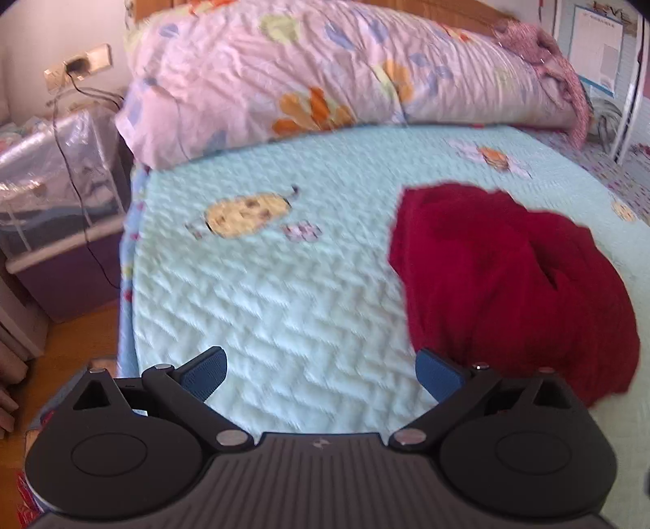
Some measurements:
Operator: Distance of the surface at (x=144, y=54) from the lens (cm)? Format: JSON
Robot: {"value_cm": 33.9}
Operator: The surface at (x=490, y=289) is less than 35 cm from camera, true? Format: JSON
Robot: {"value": true}
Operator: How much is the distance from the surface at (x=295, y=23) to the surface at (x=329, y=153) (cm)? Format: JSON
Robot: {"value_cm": 25.1}
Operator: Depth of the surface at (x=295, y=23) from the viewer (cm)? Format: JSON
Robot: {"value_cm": 37.5}
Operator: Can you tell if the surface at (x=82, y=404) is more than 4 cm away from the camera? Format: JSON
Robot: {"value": true}
